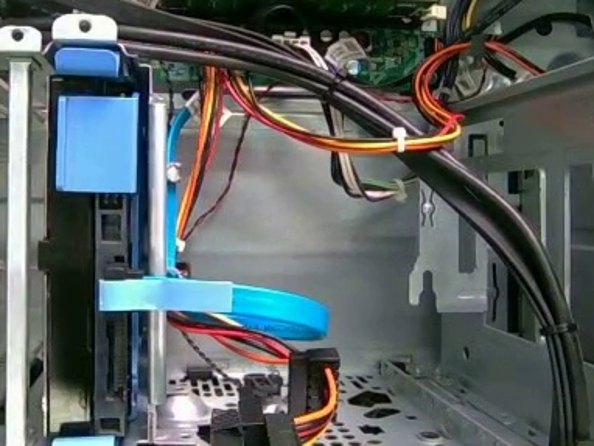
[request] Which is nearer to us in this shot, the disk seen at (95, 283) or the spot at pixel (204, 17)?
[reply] the disk seen at (95, 283)
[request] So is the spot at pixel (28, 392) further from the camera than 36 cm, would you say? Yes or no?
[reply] no
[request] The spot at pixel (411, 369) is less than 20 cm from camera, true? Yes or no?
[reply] no
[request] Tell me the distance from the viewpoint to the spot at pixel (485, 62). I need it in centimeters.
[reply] 31.4 cm
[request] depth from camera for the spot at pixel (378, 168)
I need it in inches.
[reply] 13.4 in
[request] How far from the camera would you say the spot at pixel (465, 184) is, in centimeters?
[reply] 23.9 cm
